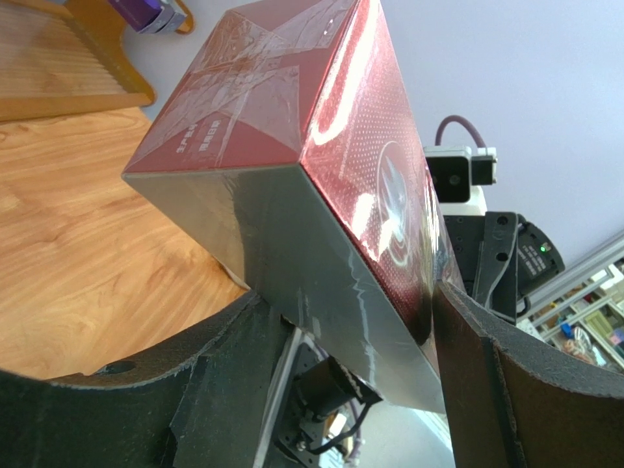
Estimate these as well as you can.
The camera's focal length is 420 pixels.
Right now, the red toothpaste box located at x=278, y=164 is 8.7 centimetres from the gripper tips.
